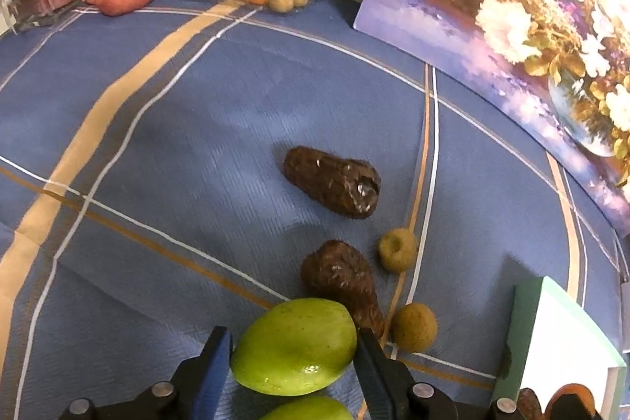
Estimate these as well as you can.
Input: Can you tell me if the green mango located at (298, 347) is too wide for a gripper that opens to 2 cm?
Output: Yes
Input: If we moved the cloth located at (158, 122) instead of the camera, which way sideways would it need to go to be horizontally centred in the photo?
Output: Right
Input: is the cloth located at (158, 122) closer to the camera than the green mango or farther? one word please
Output: Farther
Input: If the robot picked up the cloth located at (158, 122) and carried it over to the green mango, would it move up or down in the image?
Output: Down
Input: When the cloth located at (158, 122) is moved to the green mango, does it go right or left in the photo?
Output: Right
